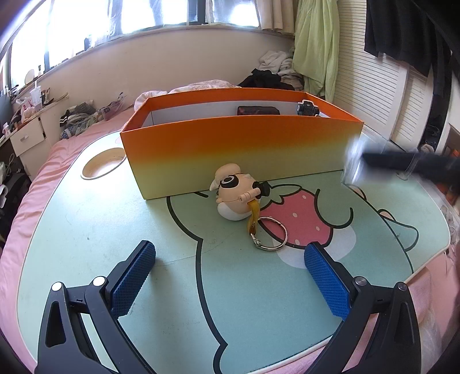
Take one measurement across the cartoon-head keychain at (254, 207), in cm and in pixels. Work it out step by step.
True size ~ 7.0 cm
Opposite edges: (215, 173), (287, 237)
Apparent size = sqrt((287 - 215)**2 + (237 - 173)**2) = 96 px
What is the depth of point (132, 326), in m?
0.069
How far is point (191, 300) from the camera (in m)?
0.088
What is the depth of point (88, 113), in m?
0.870
